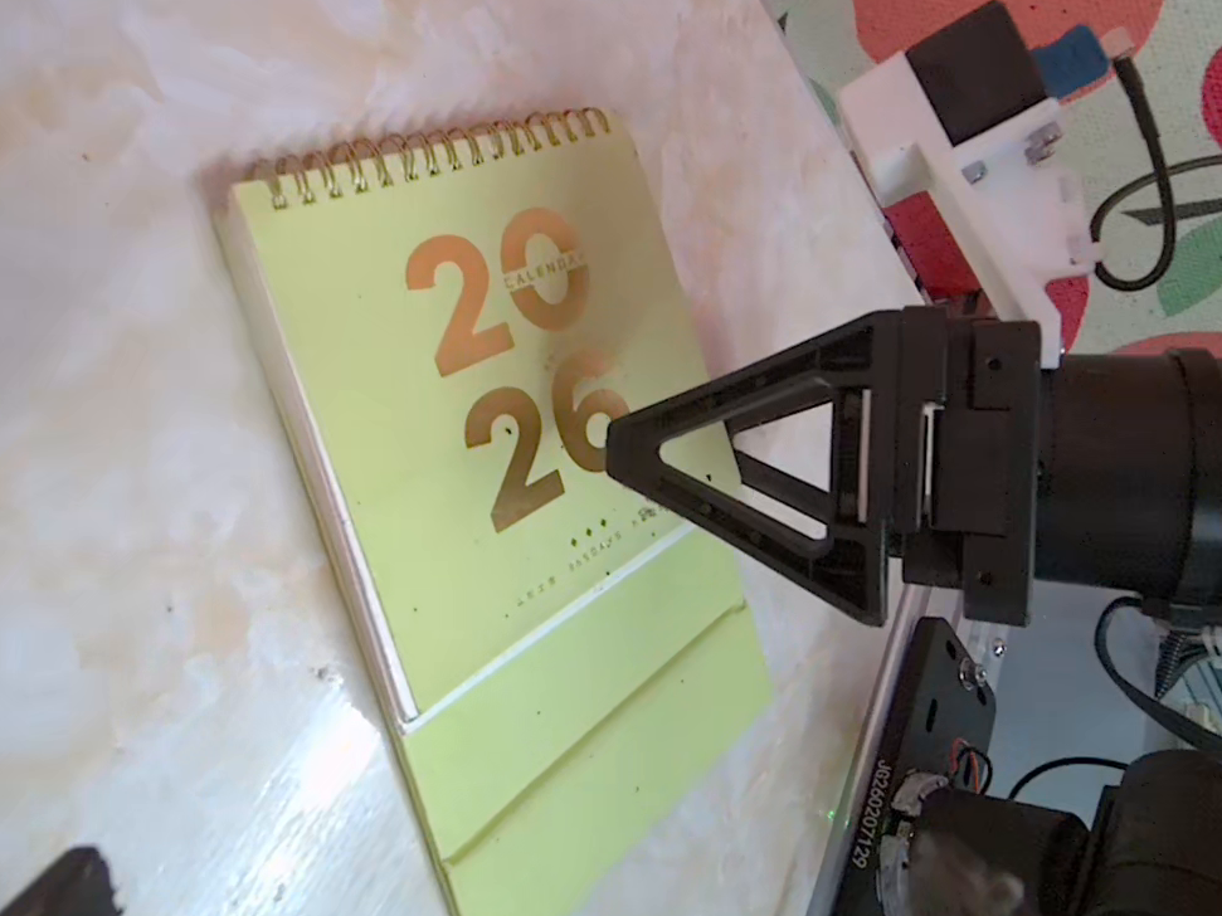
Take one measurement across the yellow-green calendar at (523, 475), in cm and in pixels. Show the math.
Physical size: about 21.9 cm
Endpoints: (407, 136), (645, 831)
Size in pixels = sqrt((645 - 407)^2 + (831 - 136)^2) = 735 px
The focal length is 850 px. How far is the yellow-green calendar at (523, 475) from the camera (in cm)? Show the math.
Depth = focal length * physical size / size in pixels = 850 * 21.9 / 735 = 25.3 cm
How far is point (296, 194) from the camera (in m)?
0.221
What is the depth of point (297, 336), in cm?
21.5
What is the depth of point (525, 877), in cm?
24.6
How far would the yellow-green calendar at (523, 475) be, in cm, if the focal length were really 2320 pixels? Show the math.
Depth = focal length * physical size / size in pixels = 2320 * 21.9 / 735 = 69.1 cm
